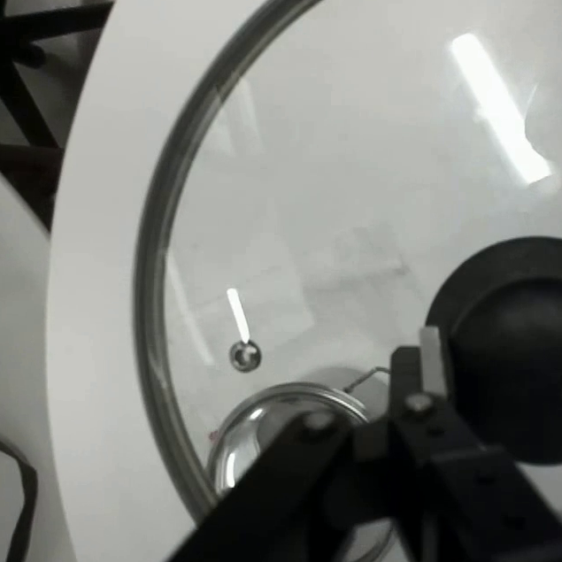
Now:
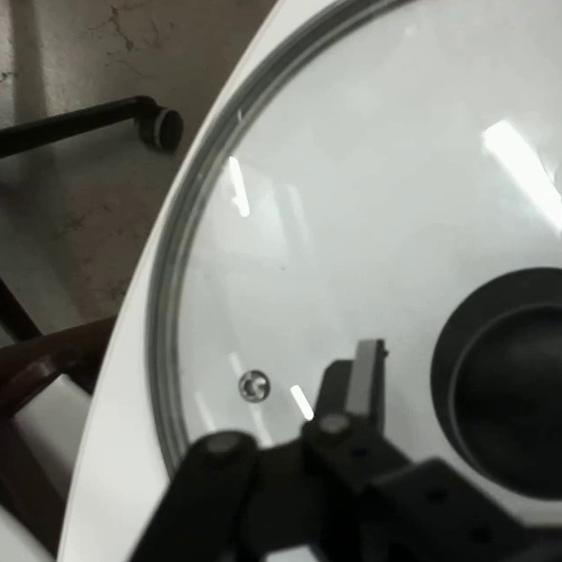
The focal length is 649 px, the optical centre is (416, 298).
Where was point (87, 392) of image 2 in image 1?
hidden
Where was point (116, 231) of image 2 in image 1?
hidden
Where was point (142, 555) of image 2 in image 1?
on the gripper
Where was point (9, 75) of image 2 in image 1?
out of view
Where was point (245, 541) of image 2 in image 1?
on the gripper
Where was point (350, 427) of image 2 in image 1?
on the gripper
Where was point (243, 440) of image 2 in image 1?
on the gripper
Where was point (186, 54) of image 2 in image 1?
out of view
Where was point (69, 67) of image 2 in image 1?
out of view
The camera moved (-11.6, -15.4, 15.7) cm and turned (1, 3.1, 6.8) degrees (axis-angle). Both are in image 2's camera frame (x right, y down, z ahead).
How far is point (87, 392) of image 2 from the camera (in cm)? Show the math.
In image 1: hidden, so can't triangulate
Estimated depth ≈ 58.6 cm
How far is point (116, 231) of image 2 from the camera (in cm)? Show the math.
In image 1: hidden, so can't triangulate
Estimated depth ≈ 103.6 cm
